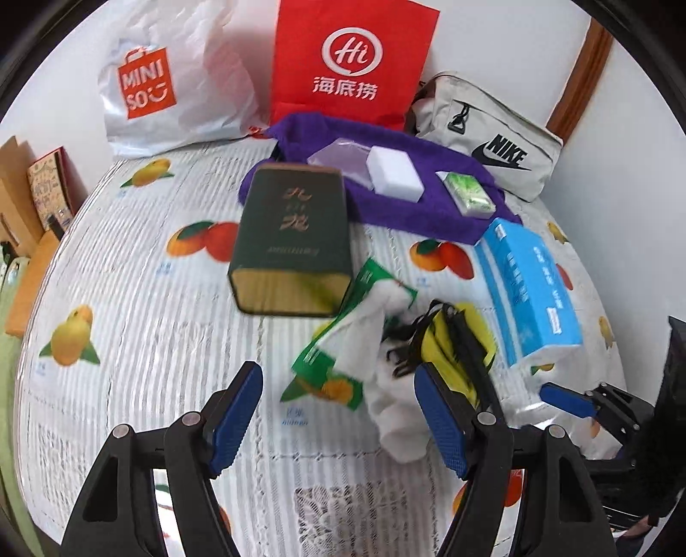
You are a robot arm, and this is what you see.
Q1. How far does the camera sit from pixel (340, 280) (cm)? No need to be exact. Spell it out.
A1. seventeen centimetres

Q2. How far does the camera sit from pixel (363, 388) (cm)? No need to be exact. Spell it out.
A2. eighteen centimetres

Q3. How far does the camera sit from pixel (247, 261) (cm)? No need to be exact. Spell it out.
A3. fifteen centimetres

Q4. How far does the camera sit from pixel (344, 376) (cm)? No need to be exact. Spell it out.
A4. eighteen centimetres

Q5. How far does the camera sit from pixel (423, 471) (cm)? No need to be exact. Spell it out.
A5. sixteen centimetres

Q6. How far does the camera sit from pixel (284, 486) (cm)? No need to be exact. Spell it out.
A6. fourteen centimetres

Q7. Compute the depth of pixel (123, 252) in camera coordinates. (Unit: cm) No need to be exact. Spell it out.
A7. twenty centimetres

Q8. What distance is there between pixel (247, 261) and pixel (284, 486) (cm)? No need to be exact. Spell it out.
A8. fifteen centimetres

